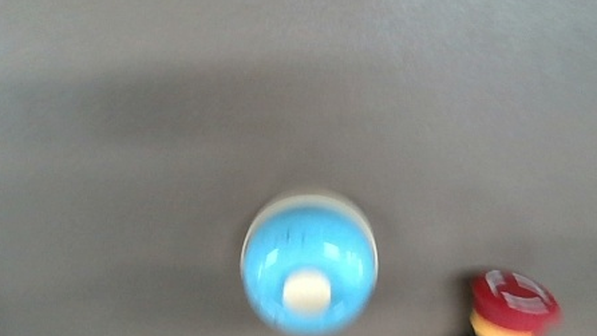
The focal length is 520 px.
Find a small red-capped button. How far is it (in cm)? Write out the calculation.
Pixel: (512, 301)
Opposite edges: (472, 287), (558, 316)
Size in pixels = sqrt((558 - 472)^2 + (316 - 287)^2) = 91 px
Actual size ≈ 3.8 cm
Distance from the camera = focal length * actual size / size in pixels = 520 * 3.8 / 91 = 21.7 cm
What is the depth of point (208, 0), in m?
0.218
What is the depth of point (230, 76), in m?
0.228
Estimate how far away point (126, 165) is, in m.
0.242
